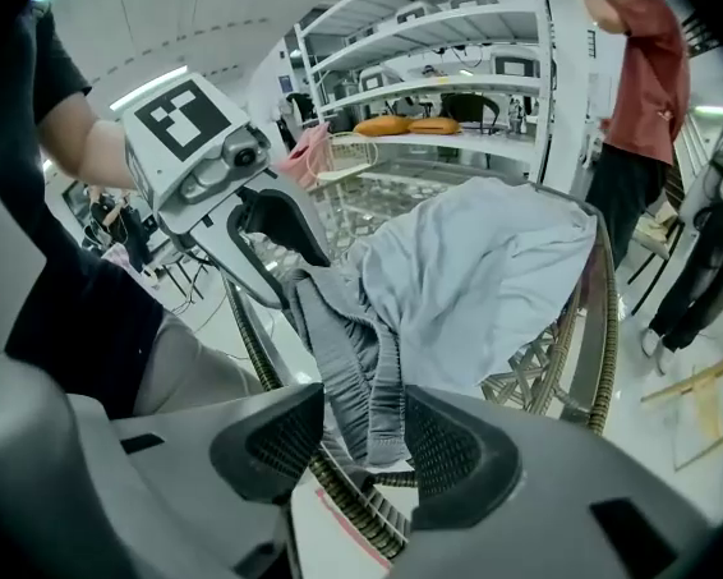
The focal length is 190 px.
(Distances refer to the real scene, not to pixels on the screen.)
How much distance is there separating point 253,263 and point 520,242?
10.47 inches

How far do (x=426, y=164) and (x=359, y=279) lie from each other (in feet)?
1.79

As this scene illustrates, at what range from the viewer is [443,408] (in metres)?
0.07

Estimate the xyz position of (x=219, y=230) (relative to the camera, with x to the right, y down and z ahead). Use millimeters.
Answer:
(-102, -43, 118)

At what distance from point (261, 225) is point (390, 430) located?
0.21 meters

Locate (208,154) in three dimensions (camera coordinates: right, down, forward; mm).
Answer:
(-108, -96, 99)

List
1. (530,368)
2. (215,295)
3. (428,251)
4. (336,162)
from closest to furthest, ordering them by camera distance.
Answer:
(530,368), (428,251), (215,295), (336,162)

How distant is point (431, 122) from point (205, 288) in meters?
2.30

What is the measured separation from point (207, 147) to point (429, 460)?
0.762ft

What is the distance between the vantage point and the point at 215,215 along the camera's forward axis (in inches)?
4.63

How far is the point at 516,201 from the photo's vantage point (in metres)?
0.24

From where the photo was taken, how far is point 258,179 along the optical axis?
14.4 cm

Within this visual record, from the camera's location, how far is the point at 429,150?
1.97 meters

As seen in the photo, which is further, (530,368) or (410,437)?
(530,368)

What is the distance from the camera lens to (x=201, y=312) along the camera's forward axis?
4.148 ft

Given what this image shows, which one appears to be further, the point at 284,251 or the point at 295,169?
the point at 295,169

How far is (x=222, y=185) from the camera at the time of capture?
0.12m

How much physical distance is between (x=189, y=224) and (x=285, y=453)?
15.2 cm

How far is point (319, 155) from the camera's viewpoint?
5.611 feet

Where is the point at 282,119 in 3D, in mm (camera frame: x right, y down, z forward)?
(-1656, -3611, 3162)

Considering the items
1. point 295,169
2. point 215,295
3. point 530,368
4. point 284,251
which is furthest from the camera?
point 295,169

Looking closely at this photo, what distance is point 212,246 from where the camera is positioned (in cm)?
11.4
